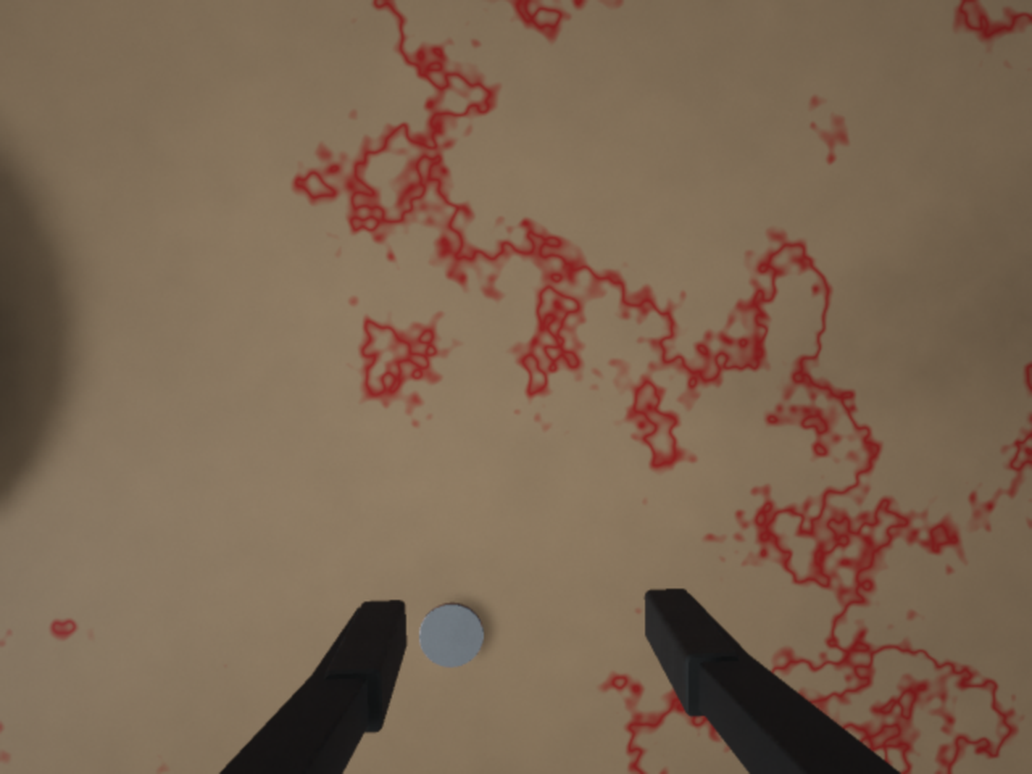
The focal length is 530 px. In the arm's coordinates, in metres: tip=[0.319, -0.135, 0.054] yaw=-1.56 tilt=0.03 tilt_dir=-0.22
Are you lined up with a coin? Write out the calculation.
Coin: at (450, 634)
Where the gripper would land: (514, 529)
Error right in the image ~ -0.023 m
Error up in the image ~ -0.037 m
Image right, in the arm's axes = (cos(yaw), sin(yaw)) = (cos(-1.56), sin(-1.56)) = (0.011, -1.000)
Image up, in the arm's axes = (-sin(yaw), cos(yaw)) = (1.000, 0.011)
Move = error right * image right + error up * image up = -0.023 * (0.011, -1.000) + (-0.037) * (1.000, 0.011) = (-0.037, 0.023) m
New position = tip + move = (0.319, -0.135) + (-0.037, 0.023) = (0.282, -0.112) m
Length of the move = sqrt((-0.037)**2 + 0.023**2) = 0.044 m
Lined up (within 0.02 m)? 0.044 >= 0.02, so no
